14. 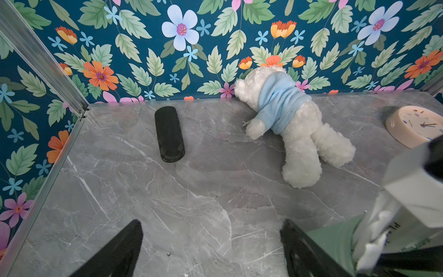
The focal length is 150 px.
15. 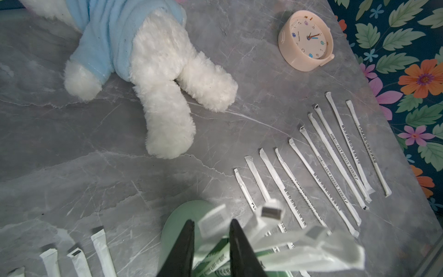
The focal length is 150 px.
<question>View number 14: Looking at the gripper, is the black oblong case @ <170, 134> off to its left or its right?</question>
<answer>Left.</answer>
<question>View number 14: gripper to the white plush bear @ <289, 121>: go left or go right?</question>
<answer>Right.</answer>
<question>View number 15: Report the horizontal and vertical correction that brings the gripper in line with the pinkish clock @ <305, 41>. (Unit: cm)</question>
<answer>Right 21.3 cm and up 11.6 cm.</answer>
